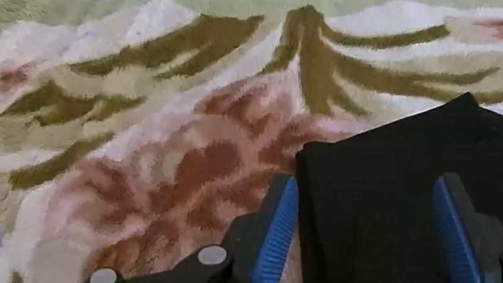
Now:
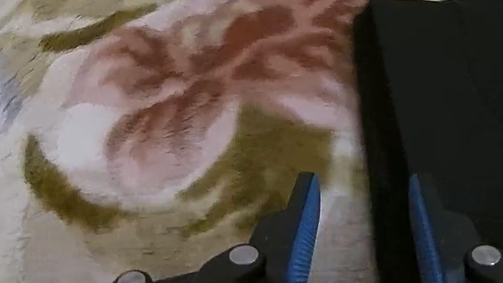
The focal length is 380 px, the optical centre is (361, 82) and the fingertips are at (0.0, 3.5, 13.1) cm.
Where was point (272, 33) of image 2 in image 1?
[219, 175]
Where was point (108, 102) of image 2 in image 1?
[79, 237]
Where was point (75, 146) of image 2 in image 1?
[54, 281]
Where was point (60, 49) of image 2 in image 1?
[28, 186]
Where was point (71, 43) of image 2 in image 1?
[37, 179]
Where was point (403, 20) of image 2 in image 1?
[336, 164]
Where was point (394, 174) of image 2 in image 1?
out of view
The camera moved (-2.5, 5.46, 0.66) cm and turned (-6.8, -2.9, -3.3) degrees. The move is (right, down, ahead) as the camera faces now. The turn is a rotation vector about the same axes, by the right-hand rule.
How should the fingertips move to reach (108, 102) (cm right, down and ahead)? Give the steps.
Same point in image 1: (79, 237)
Lens distortion: too large to triangulate
Depth: about 18.6 cm
Right of the camera: about -14.8 cm
Down from the camera: about 1.1 cm
Offset = (right, down, depth) - fingertips = (-14.8, 1.1, 18.6) - (0.0, 3.5, 13.1) = (-14.8, -2.4, 5.5) cm
Would the fingertips close on that exact spot? no
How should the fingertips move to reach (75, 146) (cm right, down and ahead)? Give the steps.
Same point in image 1: (54, 281)
Lens distortion: too large to triangulate
Depth: about 15.8 cm
Right of the camera: about -15.2 cm
Down from the camera: about 3.4 cm
Offset = (right, down, depth) - fingertips = (-15.2, 3.4, 15.8) - (0.0, 3.5, 13.1) = (-15.2, -0.1, 2.7) cm
Would the fingertips close on that exact spot? no
